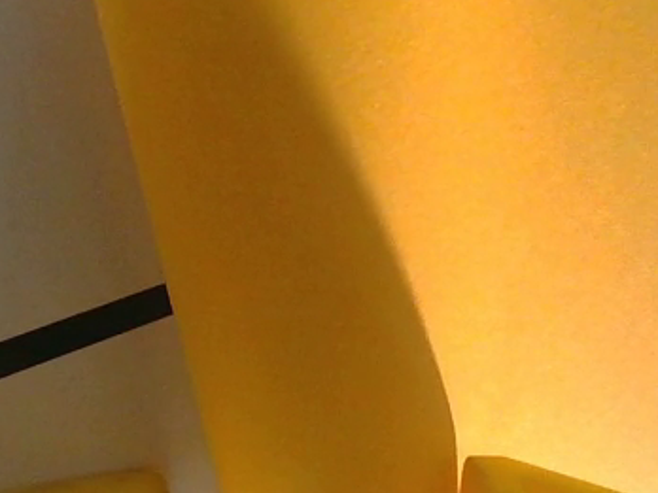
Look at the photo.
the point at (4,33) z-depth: 7 cm.
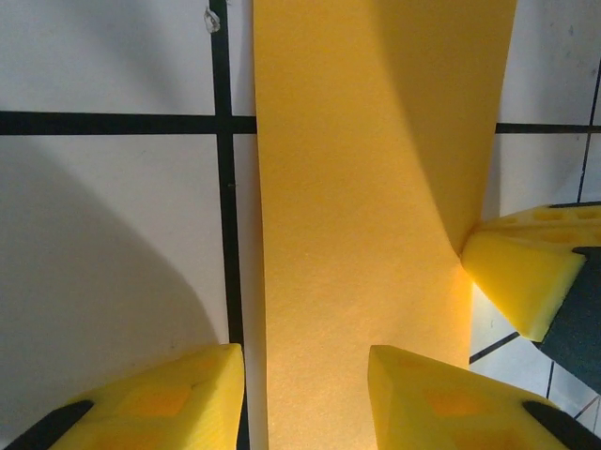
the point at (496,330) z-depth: 17 cm.
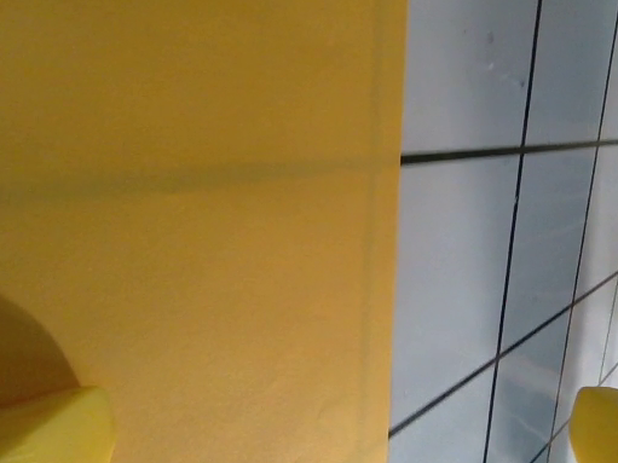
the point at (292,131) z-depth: 12 cm.
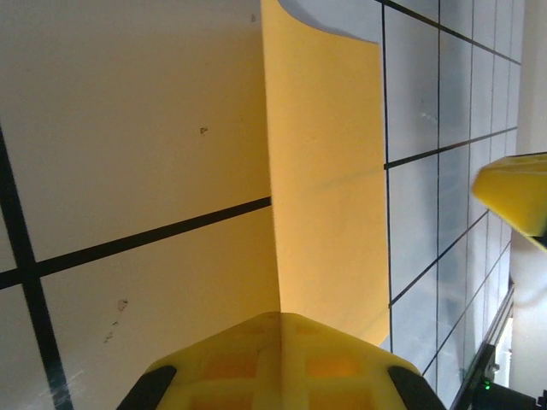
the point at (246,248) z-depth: 14 cm.
